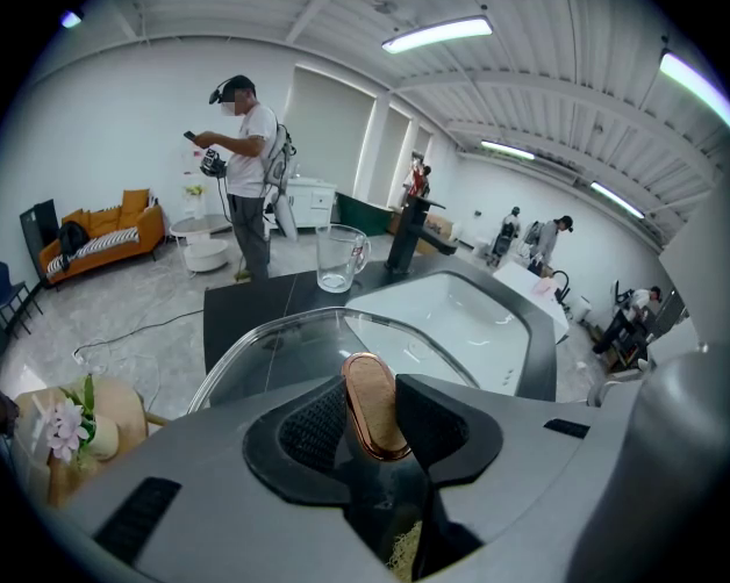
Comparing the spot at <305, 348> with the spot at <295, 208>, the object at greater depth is the spot at <295, 208>.
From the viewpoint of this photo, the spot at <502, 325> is 0.361 metres away.
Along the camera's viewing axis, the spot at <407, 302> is 0.362 metres out.
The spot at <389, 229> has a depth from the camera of 3.395 metres.
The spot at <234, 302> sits 0.227 metres from the camera.
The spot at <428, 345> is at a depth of 0.238 metres.
